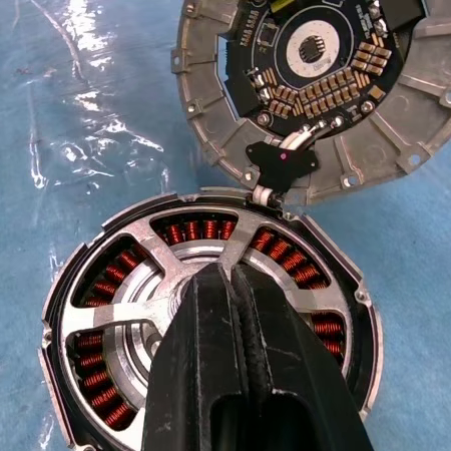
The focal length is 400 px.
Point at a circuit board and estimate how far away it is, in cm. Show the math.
Position in the image: (310, 62)
Opposite edges: (227, 68), (401, 68)
Apparent size = 401 − 227 = 174 px
Actual size ≈ 4.9 cm
Distance = focal length × actual size / apparent size = 400 × 4.9 / 174 = 11.3 cm
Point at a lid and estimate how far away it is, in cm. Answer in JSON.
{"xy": [332, 97], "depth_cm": 11.3}
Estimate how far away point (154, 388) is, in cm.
6.5
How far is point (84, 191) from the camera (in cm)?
18.1
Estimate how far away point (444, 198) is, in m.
0.161
